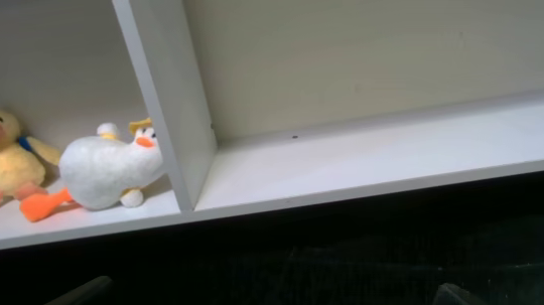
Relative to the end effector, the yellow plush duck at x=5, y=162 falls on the left.
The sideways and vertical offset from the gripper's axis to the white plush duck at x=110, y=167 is 167 millimeters left and 65 millimeters down.
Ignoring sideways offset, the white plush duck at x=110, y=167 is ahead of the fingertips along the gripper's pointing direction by 217 millimeters.
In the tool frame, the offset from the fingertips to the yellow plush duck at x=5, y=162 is 325 millimeters left, 87 millimeters down and 275 millimeters forward.
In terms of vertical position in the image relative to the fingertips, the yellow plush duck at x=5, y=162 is further up.
